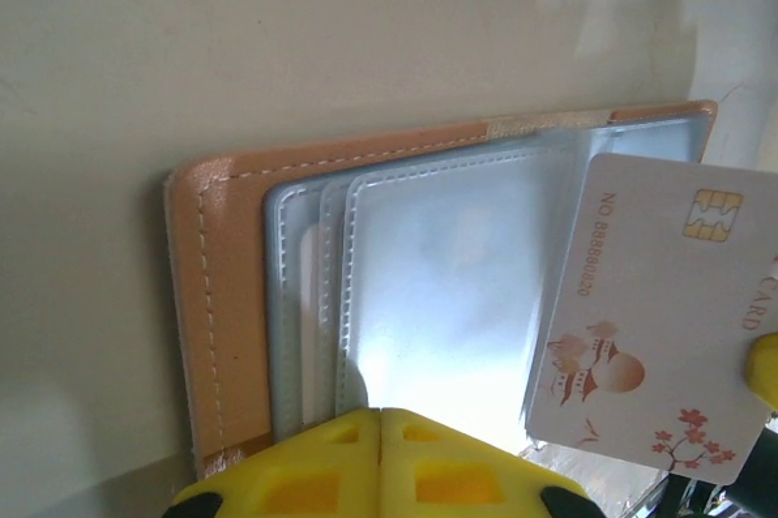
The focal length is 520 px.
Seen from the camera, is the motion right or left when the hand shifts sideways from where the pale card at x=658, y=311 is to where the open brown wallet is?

left

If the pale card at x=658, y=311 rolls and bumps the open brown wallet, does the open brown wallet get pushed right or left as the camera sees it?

left

